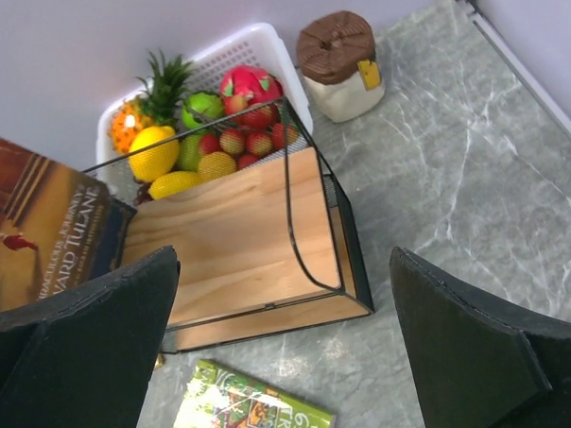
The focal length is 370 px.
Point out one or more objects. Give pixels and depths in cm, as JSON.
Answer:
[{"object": "brown-lidded jar", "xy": [339, 59], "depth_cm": 49.0}, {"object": "white fruit basket", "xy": [266, 41], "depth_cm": 58.5}, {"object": "green cartoon book", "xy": [252, 416], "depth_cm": 45.7}, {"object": "shelf", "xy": [233, 239], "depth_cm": 38.8}]

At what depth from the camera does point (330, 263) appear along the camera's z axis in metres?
0.339

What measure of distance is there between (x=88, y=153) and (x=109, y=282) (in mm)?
738

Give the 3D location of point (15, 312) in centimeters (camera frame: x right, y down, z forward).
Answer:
(-6.1, 2.2, 8.5)

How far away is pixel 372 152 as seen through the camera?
21.74 inches

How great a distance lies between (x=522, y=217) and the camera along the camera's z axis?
444mm

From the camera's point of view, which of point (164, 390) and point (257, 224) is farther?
point (164, 390)

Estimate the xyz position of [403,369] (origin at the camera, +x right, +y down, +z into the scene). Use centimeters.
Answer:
(13.9, 18.4, 43.5)

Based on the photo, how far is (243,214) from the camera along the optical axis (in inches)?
15.55

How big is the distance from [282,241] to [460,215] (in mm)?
254

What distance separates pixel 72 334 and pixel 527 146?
544 mm

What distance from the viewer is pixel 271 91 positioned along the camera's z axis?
22.37 inches

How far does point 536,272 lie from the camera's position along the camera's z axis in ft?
1.371

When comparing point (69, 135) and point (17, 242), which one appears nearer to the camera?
point (17, 242)

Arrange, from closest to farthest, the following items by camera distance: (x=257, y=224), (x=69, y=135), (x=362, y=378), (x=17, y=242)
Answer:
(x=17, y=242) < (x=257, y=224) < (x=362, y=378) < (x=69, y=135)

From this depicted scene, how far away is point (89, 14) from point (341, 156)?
0.407 meters

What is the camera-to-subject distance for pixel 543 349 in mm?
56

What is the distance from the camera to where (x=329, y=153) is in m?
0.579
